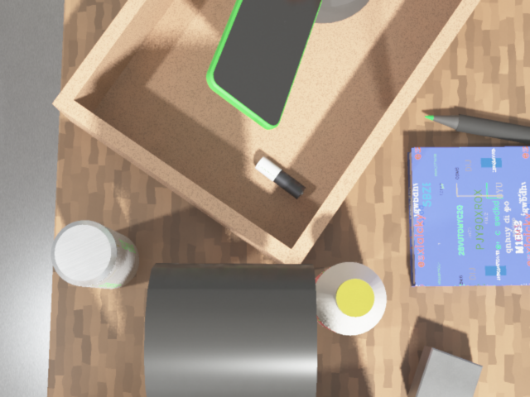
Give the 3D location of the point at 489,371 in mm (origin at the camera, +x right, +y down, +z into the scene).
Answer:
(209, 162, 821)

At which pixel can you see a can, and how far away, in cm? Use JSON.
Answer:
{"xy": [93, 255], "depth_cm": 70.0}

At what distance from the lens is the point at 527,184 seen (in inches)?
32.16

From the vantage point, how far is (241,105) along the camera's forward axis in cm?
71.7

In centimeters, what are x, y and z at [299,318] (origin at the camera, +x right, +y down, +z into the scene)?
(2.1, 7.5, 54.7)

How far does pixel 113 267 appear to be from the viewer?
705 millimetres

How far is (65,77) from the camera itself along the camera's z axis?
85.5cm

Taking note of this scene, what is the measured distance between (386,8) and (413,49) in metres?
0.048

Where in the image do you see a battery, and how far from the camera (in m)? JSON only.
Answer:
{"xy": [280, 178], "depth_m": 0.825}

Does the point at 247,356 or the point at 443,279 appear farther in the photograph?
the point at 443,279

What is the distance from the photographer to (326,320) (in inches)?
28.39

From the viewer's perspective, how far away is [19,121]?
68.18 inches

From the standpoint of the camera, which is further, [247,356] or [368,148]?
[368,148]

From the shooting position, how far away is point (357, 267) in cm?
72.5

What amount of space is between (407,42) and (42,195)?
1.042 metres

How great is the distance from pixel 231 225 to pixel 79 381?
214 millimetres

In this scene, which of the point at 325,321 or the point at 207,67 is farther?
the point at 207,67

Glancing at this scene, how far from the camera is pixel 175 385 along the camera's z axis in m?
0.550

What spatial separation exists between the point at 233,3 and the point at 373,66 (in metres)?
0.151
